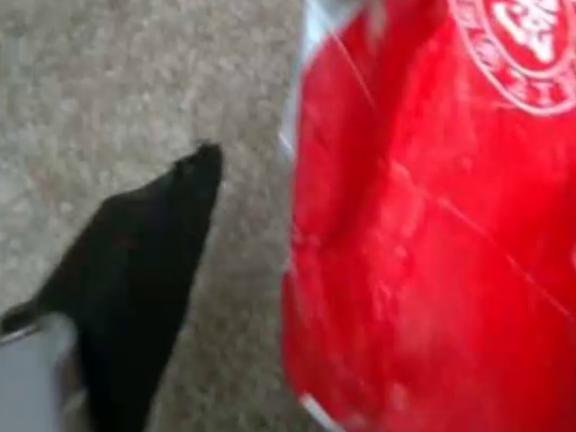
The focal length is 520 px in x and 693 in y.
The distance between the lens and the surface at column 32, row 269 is 0.14 metres.
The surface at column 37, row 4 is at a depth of 0.17 metres.
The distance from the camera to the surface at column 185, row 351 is 0.13 metres.
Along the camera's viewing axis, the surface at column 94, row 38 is 0.16 metres out.
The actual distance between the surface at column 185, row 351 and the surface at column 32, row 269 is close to 0.04 metres.
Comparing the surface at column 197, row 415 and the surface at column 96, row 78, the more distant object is the surface at column 96, row 78.
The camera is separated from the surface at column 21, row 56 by 0.16 metres.
